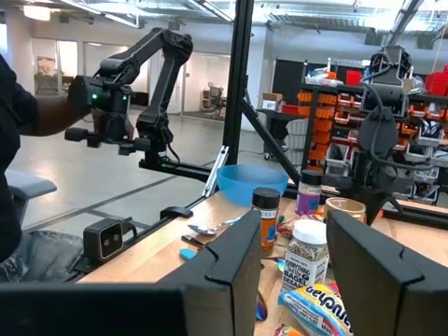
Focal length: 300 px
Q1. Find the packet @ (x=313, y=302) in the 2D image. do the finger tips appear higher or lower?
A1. Higher

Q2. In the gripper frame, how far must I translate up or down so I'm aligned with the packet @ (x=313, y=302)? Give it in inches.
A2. Down 7.7 in

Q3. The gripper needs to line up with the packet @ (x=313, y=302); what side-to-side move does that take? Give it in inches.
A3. Right 1.7 in

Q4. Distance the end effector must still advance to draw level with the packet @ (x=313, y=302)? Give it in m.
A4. 0.161 m

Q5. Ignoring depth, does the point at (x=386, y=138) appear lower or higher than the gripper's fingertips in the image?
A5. Higher

